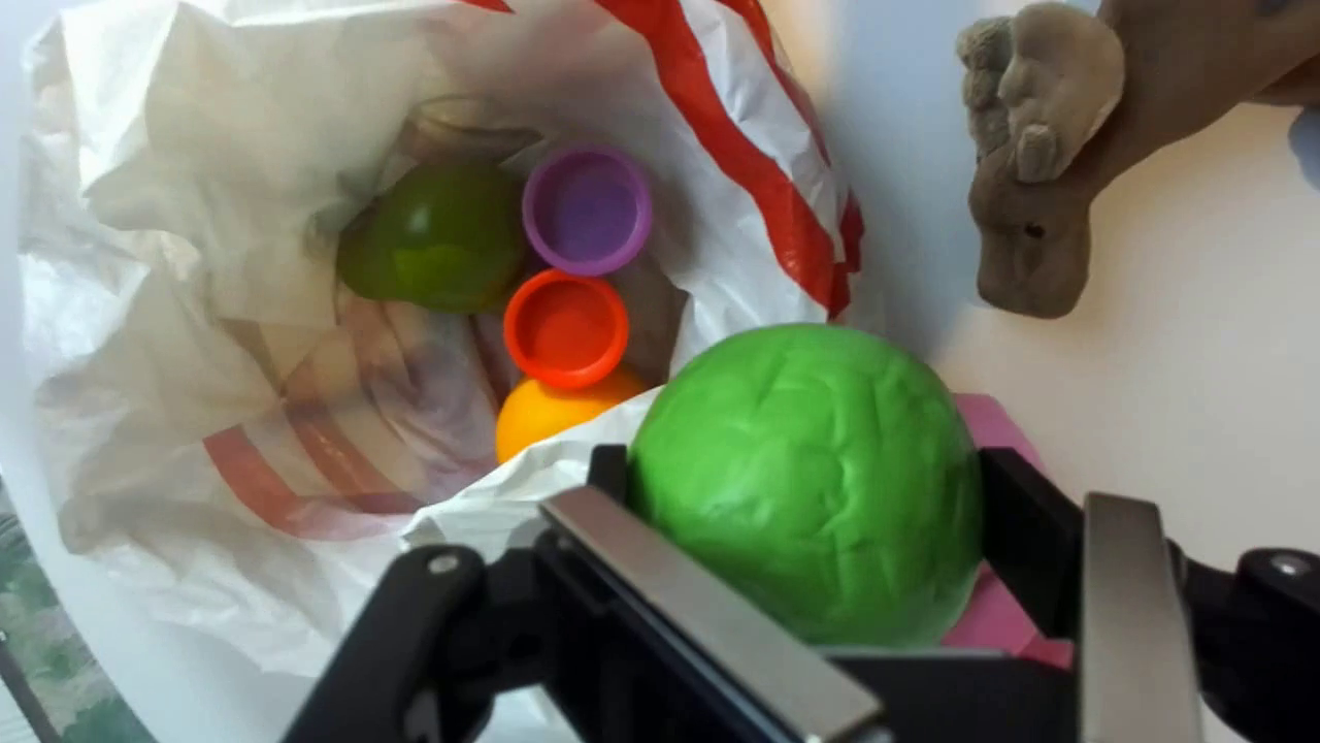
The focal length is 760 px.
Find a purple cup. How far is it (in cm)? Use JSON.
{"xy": [587, 212], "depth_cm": 29.5}
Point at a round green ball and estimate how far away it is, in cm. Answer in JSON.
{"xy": [805, 412], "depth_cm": 13.3}
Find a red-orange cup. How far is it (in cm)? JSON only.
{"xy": [565, 330], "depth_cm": 31.6}
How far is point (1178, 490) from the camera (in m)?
0.383
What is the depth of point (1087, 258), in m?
0.315
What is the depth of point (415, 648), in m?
0.088
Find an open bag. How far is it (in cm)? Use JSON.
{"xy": [206, 342], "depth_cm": 30.6}
